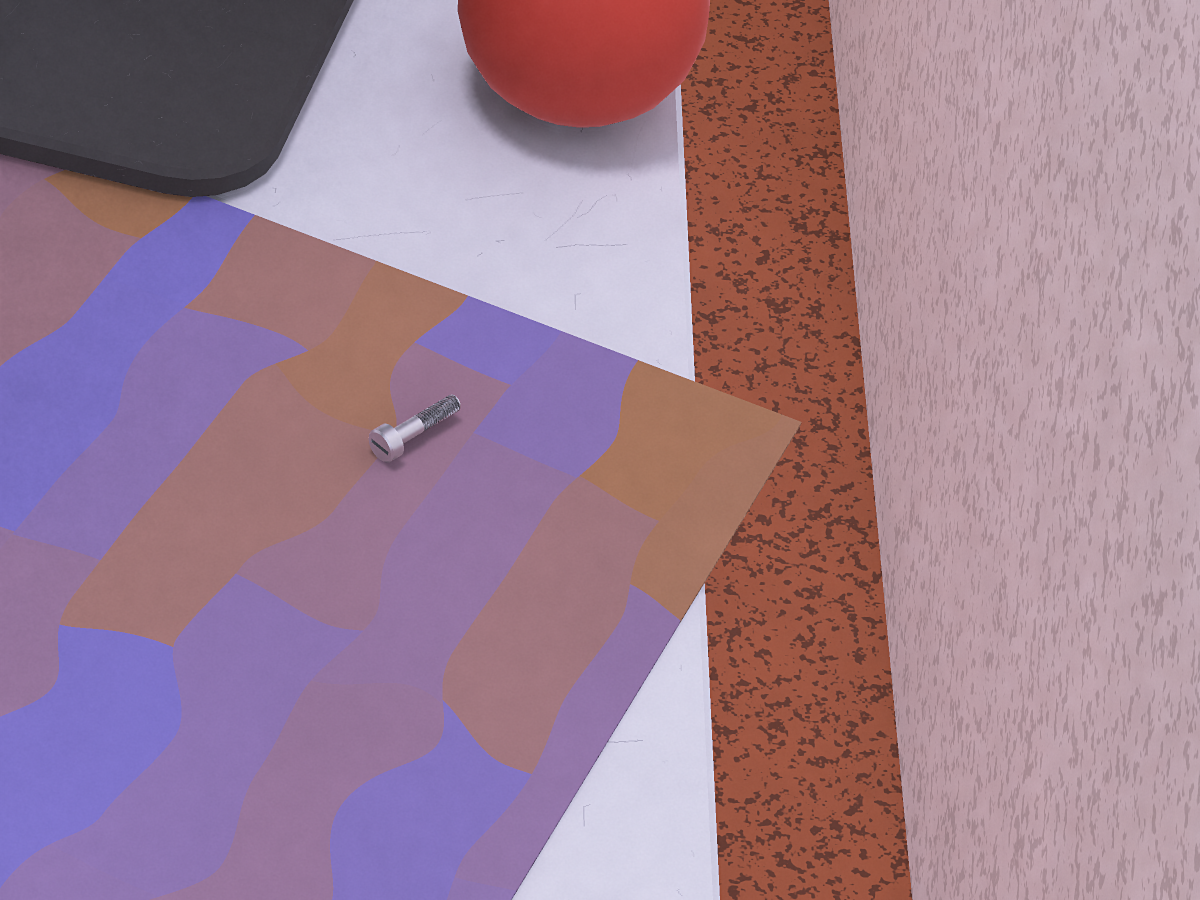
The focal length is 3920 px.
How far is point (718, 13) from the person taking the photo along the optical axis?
245.8cm

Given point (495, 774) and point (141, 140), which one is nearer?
point (495, 774)

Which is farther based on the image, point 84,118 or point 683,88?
point 683,88

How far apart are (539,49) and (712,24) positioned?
4.517 ft

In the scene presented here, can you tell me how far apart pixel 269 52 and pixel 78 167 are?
0.231ft

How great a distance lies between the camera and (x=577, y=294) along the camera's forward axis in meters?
1.074

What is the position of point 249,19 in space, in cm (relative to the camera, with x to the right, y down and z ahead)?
(-10.1, -12.4, 112.7)

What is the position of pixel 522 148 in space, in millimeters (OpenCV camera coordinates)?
(-22, -86, 1116)

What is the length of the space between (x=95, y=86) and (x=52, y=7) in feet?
0.122

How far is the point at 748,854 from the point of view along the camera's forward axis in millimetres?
1968

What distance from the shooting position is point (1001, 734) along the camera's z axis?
5.755 ft

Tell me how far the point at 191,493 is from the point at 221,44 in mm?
171

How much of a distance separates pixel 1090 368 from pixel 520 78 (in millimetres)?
572

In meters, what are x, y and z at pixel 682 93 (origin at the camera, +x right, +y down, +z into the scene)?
(0.050, -0.218, 2.397)

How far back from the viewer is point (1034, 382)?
1.730 metres

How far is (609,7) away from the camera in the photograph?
3.539ft

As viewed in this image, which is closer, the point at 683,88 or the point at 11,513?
the point at 11,513

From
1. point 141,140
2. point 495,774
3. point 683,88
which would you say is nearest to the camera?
point 495,774

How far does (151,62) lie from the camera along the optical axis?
1.109m

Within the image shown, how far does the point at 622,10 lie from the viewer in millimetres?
1080

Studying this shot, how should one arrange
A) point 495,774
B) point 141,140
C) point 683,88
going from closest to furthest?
point 495,774 < point 141,140 < point 683,88

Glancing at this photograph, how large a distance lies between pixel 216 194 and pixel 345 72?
0.230 feet

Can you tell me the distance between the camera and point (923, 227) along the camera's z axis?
2.056 m
